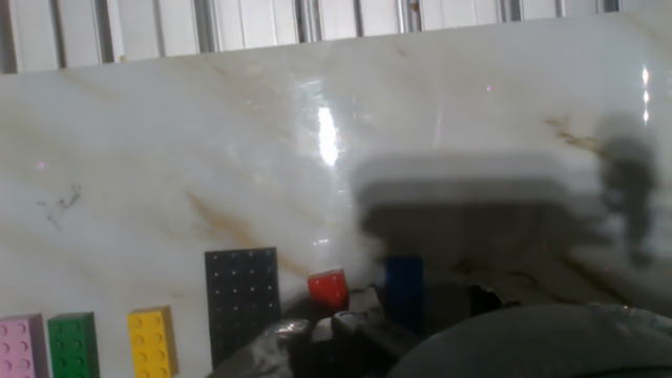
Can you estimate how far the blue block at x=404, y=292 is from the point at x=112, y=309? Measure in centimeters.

Approx. 13.4 centimeters

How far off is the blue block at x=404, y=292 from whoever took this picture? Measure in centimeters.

Approx. 21.4 centimeters

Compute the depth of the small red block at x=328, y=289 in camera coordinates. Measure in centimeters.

Approx. 21.4 centimeters

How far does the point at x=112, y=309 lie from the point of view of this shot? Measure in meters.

Approx. 0.219 meters

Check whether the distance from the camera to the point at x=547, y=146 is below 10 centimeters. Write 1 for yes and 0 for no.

0

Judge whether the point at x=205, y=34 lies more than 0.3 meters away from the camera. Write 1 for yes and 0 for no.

0

